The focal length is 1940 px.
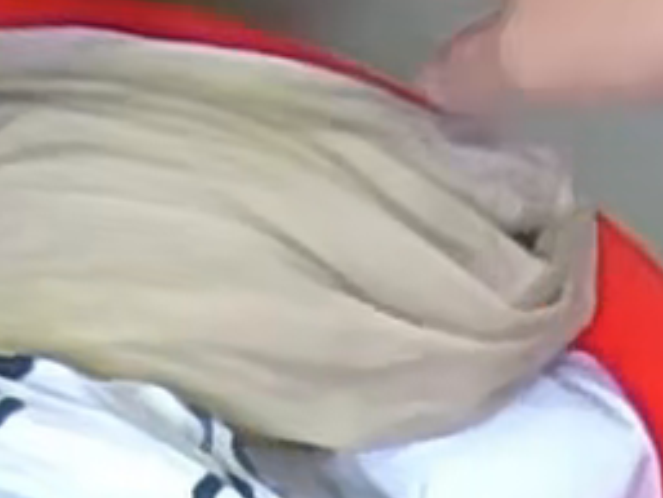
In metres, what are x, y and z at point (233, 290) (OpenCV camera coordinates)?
(-0.025, 0.010, 0.488)

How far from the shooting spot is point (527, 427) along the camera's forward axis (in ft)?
1.752

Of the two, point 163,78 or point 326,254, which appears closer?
point 326,254

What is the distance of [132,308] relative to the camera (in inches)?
19.25

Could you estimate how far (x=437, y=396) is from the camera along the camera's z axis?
0.510 meters

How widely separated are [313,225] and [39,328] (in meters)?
0.075

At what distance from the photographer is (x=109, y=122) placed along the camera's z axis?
1.733 feet

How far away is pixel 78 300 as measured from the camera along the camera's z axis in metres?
0.491

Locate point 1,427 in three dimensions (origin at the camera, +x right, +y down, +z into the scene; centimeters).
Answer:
(-7.7, 4.1, 44.7)

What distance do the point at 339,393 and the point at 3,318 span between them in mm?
89

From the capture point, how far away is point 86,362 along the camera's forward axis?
494 mm

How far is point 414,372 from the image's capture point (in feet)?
1.652

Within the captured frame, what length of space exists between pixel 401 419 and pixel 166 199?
8.4cm

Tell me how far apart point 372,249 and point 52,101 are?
0.103 m

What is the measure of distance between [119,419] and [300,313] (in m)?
0.061

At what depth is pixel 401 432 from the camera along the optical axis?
515mm

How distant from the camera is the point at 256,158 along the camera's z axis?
1.689ft

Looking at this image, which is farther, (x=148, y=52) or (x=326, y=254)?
(x=148, y=52)

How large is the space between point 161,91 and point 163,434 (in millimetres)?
124

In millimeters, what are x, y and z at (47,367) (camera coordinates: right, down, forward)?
(-68, 29, 464)
